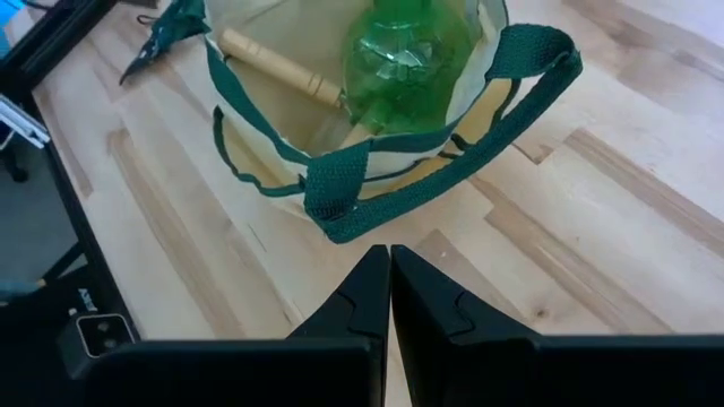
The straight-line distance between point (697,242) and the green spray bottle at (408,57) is 0.221 m.
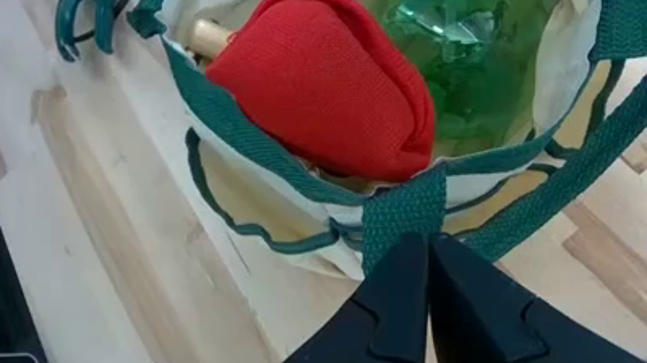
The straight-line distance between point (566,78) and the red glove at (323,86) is 0.086 m.
